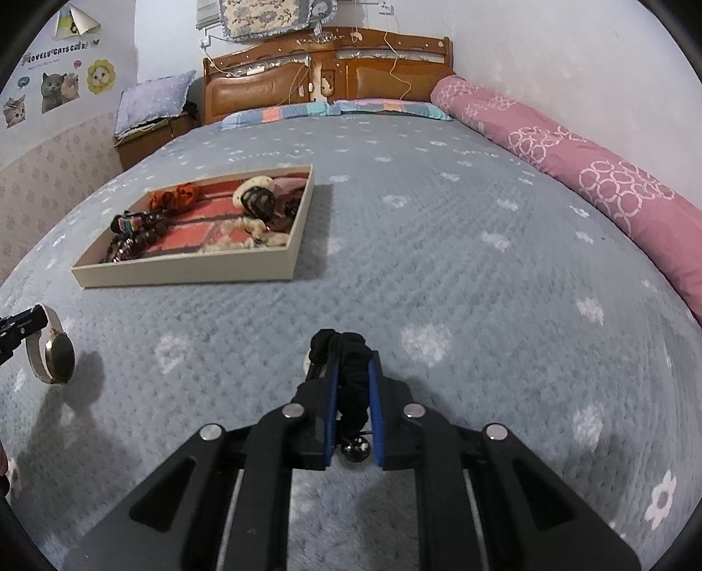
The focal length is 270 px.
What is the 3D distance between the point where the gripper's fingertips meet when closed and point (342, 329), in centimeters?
6.8

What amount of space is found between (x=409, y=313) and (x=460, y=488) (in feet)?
0.539

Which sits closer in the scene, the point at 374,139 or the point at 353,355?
the point at 353,355

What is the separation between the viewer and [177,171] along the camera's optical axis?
602mm

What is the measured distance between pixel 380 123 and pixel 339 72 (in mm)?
863

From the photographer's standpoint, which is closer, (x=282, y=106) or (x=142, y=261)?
(x=142, y=261)

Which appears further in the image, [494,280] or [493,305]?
[494,280]

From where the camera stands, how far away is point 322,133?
31.91 inches

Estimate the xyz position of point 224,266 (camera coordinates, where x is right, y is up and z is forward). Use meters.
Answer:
(-0.114, 0.019, 0.225)

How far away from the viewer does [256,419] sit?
144 millimetres

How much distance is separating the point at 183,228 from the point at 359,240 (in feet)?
0.823

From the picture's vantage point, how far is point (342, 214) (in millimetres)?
331

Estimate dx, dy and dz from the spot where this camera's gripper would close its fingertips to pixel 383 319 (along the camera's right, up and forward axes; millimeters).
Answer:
(23, 13, 73)

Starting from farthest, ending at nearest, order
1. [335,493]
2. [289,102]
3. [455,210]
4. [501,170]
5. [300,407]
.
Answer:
[289,102]
[501,170]
[455,210]
[335,493]
[300,407]

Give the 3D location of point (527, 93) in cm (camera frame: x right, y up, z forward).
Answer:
(77.2, 85.3, 76.0)

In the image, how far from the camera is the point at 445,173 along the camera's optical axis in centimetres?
45.6

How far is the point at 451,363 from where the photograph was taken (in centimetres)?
16.8

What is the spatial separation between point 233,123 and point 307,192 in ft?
4.246

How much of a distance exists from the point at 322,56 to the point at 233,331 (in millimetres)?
1960

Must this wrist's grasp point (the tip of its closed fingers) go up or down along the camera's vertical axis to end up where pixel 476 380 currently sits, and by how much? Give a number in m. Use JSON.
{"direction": "down", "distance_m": 0.024}

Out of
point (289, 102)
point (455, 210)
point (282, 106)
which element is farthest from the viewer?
point (289, 102)

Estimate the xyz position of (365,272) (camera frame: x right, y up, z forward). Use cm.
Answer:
(1.3, 1.4, 24.3)

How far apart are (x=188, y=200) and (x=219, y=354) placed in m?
0.303

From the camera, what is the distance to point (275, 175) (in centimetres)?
39.8

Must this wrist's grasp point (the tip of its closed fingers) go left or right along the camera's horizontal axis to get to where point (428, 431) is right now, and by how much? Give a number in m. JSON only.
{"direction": "right", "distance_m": 0.020}

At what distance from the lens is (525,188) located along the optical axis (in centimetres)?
42.5

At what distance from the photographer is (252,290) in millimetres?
232
